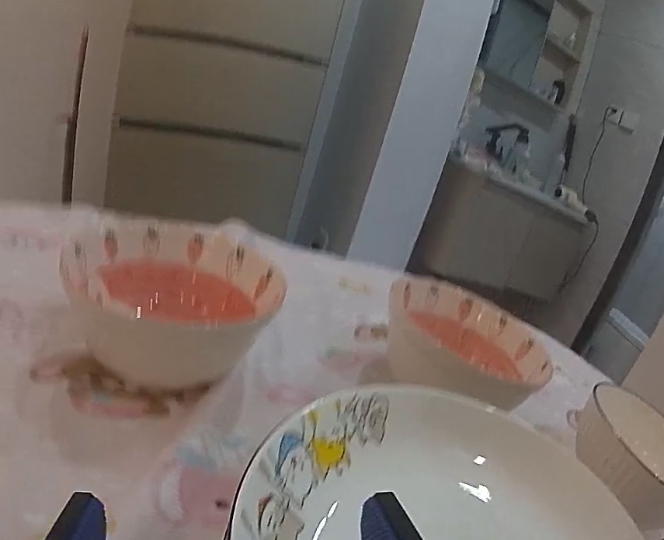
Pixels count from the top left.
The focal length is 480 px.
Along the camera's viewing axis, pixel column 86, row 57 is 119 cm out.
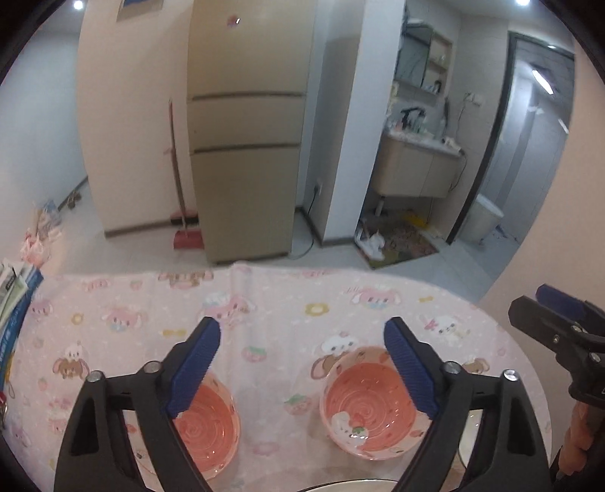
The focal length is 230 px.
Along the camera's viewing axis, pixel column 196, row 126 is 81 cm out.
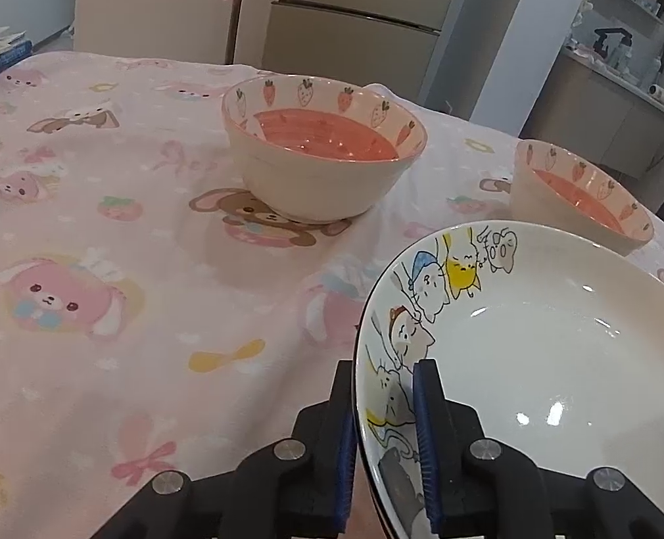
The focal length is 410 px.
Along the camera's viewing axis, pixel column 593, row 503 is 5 cm out.
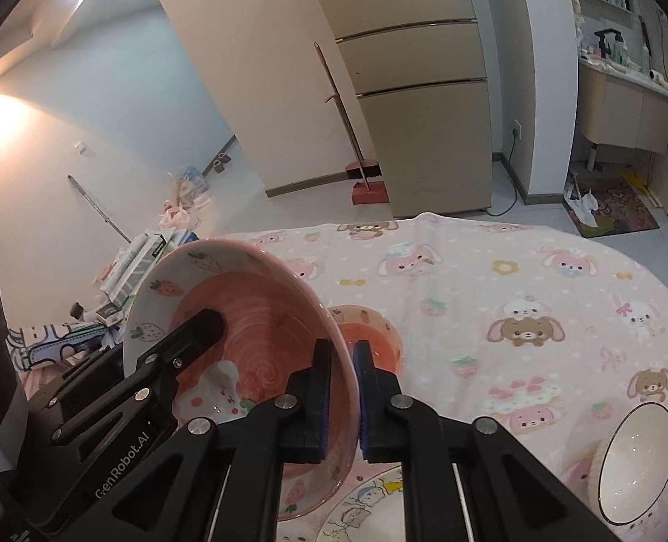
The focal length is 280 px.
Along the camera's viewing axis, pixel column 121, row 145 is 182 cm out.
